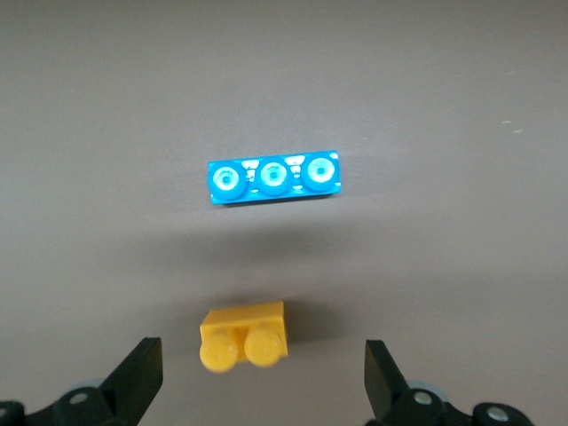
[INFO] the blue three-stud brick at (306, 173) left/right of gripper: Right.
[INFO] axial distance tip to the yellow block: 87 mm.
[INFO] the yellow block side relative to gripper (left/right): Left.
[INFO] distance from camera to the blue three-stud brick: 237 mm.
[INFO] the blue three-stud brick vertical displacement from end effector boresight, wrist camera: Up: 85 mm.
